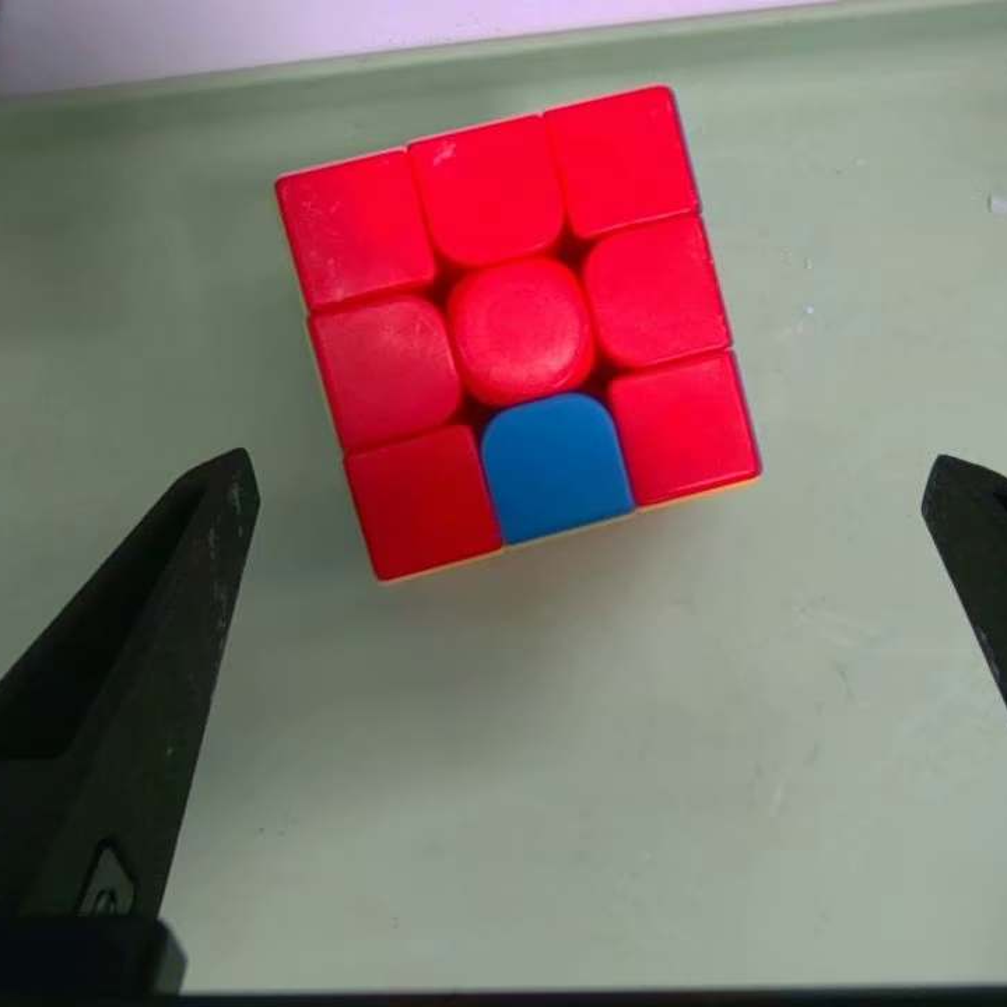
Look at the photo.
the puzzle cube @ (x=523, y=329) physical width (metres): 0.055
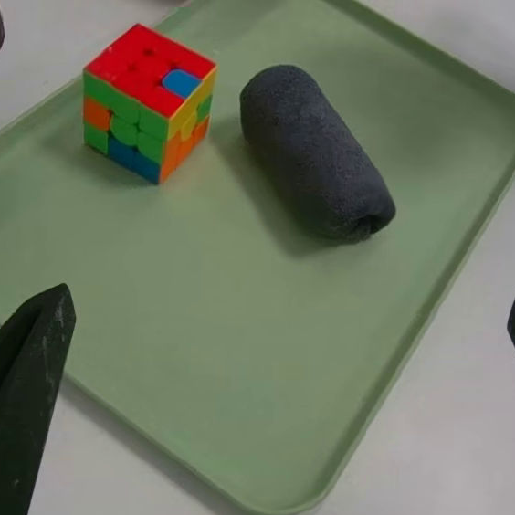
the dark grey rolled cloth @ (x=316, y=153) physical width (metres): 0.056
